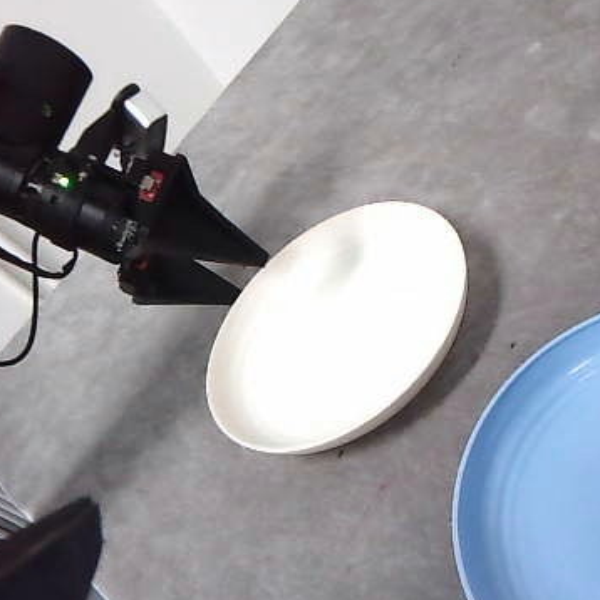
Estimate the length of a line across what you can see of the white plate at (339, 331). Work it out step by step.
True span ≈ 19.3 cm
Edge pixels: (231, 439), (446, 223)
Apparent span = √((446 - 231)² + (439 - 223)²) = 305 px
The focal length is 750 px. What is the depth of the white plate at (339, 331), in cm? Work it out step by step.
Distance = focal length × true span / apparent span = 750 × 19.3 / 305 = 47.5 cm
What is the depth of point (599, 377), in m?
0.381
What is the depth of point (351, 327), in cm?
51.0
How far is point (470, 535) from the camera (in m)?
0.358
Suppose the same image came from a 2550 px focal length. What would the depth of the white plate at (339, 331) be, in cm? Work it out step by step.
Distance = focal length × true span / apparent span = 2550 × 19.3 / 305 = 161.4 cm
